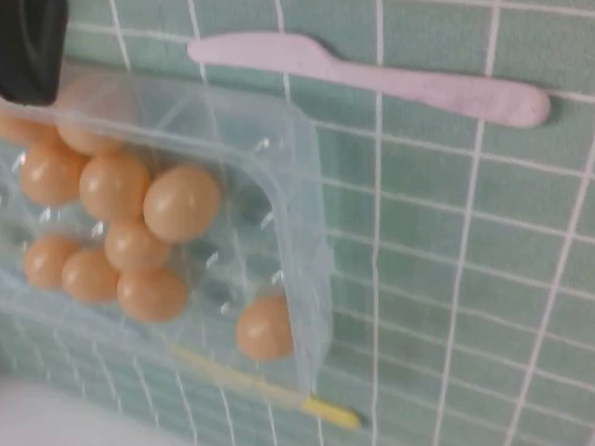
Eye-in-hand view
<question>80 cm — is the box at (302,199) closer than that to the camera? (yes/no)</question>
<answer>yes</answer>
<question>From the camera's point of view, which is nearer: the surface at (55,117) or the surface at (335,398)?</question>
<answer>It's the surface at (55,117).</answer>
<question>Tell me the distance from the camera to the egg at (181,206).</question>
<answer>Roughly 39.4 cm from the viewpoint.</answer>
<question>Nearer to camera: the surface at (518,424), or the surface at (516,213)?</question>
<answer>It's the surface at (516,213).</answer>
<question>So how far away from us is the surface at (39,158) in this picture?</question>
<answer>Around 41.8 cm.</answer>
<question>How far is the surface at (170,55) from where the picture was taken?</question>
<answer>Maybe 36.7 cm.</answer>
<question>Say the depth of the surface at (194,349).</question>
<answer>Depth: 52.5 cm.</answer>
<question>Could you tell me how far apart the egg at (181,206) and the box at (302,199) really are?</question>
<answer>About 7.9 cm, straight-line.</answer>
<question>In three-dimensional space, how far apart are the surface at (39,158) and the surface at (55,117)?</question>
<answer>I get 6.5 cm.</answer>
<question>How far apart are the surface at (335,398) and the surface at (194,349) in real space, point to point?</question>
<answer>roughly 11.1 cm</answer>
